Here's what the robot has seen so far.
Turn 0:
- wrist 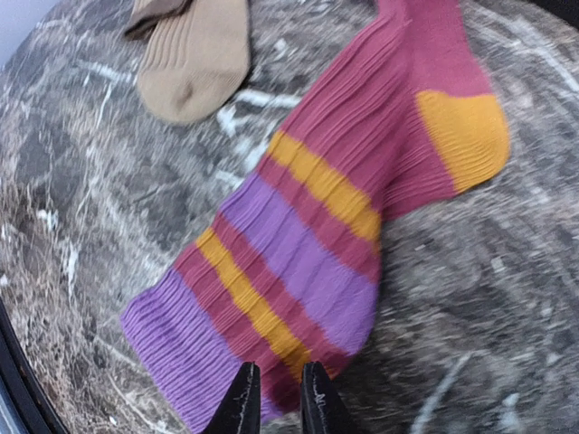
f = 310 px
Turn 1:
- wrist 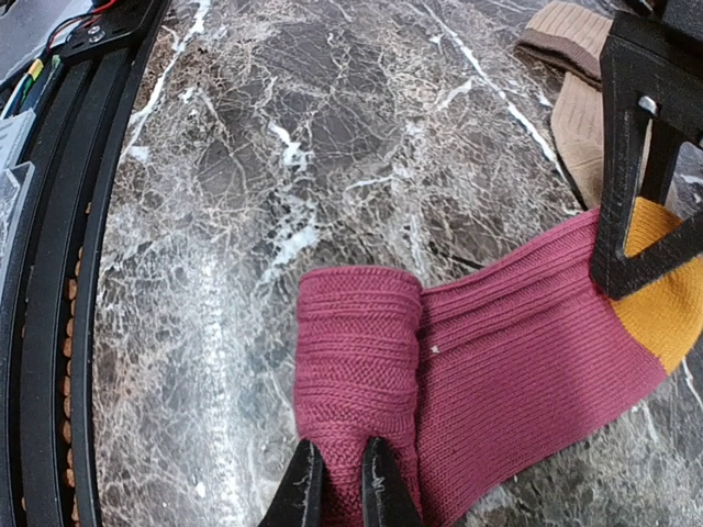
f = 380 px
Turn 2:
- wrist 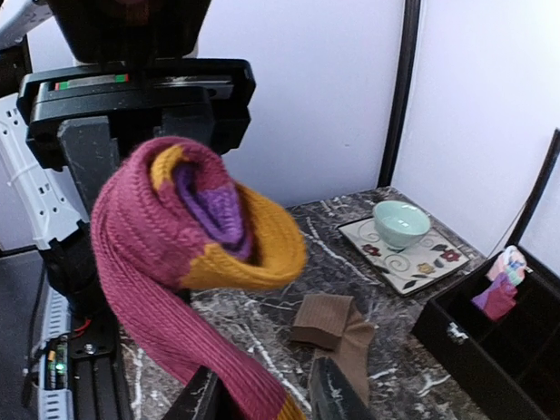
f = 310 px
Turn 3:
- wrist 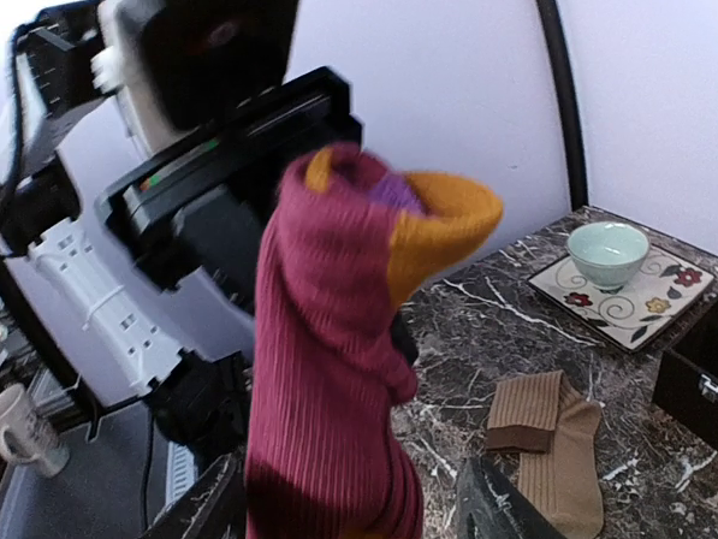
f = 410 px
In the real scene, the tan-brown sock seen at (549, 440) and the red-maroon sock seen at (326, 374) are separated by 34.7 centimeters, point to point.
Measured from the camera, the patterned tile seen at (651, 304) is 44.1 centimeters away.
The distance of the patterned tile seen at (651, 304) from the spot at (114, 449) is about 78.5 centimeters.
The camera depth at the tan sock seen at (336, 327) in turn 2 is 41.6 centimeters.
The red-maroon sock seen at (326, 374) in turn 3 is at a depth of 9.5 centimeters.
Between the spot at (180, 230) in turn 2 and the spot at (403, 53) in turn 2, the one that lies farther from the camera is the spot at (403, 53) in turn 2.
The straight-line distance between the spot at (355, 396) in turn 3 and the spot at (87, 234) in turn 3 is 57.3 centimeters.
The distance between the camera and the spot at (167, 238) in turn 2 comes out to 5.9 centimeters.
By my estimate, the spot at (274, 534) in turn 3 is 8.8 centimeters from the camera.
